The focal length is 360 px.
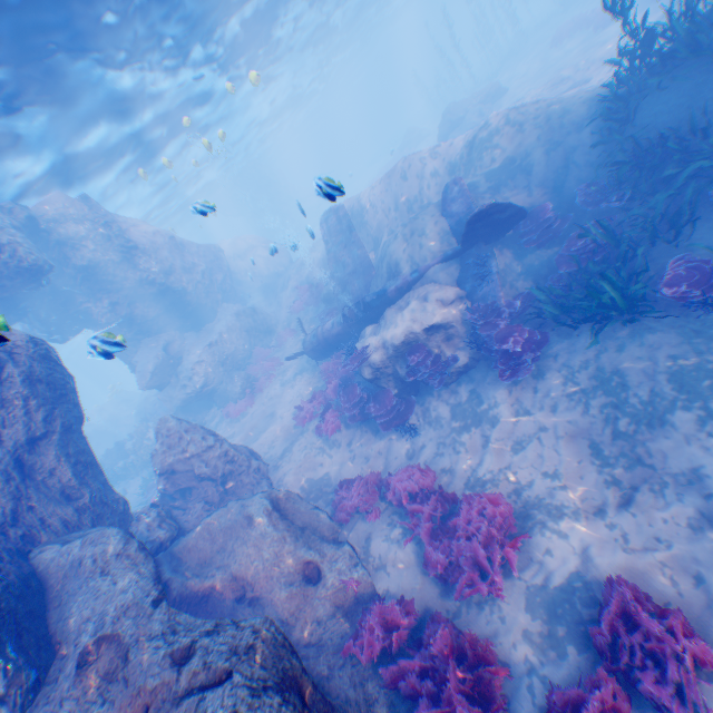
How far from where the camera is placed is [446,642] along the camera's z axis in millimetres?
5148

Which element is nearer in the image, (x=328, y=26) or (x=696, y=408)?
(x=696, y=408)

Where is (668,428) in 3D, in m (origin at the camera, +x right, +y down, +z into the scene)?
(5.58, 1.28, 6.37)

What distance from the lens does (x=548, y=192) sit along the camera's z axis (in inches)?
429

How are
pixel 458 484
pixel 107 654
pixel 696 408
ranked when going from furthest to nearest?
pixel 458 484, pixel 696 408, pixel 107 654

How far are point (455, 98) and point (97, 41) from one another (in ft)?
146

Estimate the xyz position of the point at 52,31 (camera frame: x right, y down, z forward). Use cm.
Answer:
(-840, -898, 986)

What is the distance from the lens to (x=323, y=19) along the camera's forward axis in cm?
2766

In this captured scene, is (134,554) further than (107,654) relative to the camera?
Yes

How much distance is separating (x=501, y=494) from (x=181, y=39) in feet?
67.6

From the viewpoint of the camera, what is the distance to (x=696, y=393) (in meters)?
6.25

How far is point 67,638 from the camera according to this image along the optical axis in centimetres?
525

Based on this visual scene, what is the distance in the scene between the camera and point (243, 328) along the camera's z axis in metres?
21.9

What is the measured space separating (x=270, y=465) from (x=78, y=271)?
13722mm

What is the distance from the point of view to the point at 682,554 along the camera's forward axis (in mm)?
5172

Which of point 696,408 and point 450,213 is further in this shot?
point 450,213

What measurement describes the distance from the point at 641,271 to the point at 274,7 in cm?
2327

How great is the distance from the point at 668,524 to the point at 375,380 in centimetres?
794

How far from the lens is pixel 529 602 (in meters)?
5.73

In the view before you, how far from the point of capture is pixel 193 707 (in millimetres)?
3686

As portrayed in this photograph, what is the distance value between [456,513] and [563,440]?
290cm

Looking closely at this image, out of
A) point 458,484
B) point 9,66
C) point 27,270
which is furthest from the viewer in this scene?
point 27,270

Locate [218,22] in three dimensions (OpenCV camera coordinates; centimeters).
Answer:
(-625, -1515, 1619)
